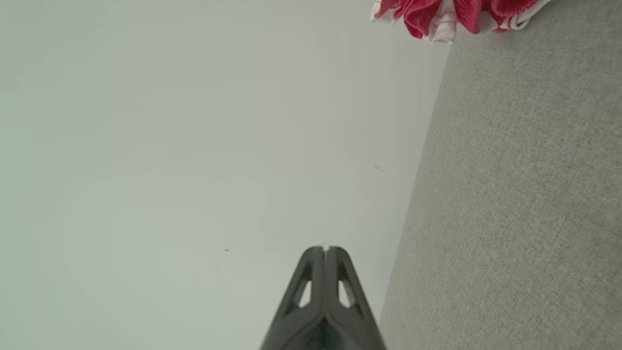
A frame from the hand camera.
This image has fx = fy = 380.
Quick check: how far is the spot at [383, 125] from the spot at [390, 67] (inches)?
3.3in
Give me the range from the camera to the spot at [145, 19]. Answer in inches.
23.5in
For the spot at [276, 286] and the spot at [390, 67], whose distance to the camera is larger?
The spot at [276, 286]
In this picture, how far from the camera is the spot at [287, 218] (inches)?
26.6in
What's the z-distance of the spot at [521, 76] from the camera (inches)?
8.9in
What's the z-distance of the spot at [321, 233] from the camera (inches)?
26.7in
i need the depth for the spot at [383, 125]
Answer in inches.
24.1in
